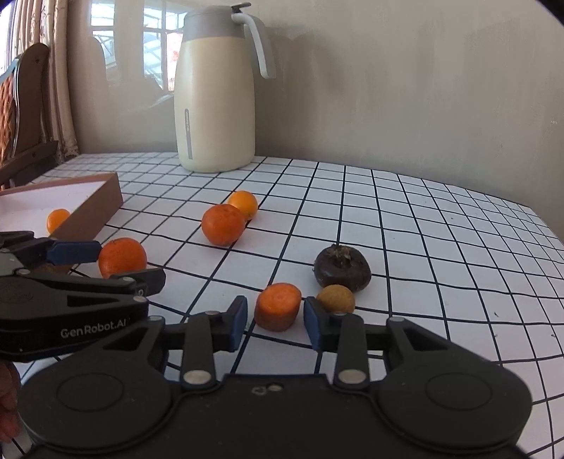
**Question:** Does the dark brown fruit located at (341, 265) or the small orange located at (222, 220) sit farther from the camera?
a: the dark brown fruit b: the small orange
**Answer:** b: the small orange

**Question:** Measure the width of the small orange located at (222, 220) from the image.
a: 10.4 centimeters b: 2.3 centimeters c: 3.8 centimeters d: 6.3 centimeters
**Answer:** c: 3.8 centimeters

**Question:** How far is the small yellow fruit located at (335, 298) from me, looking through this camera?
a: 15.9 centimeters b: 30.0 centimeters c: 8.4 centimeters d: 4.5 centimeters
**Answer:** a: 15.9 centimeters

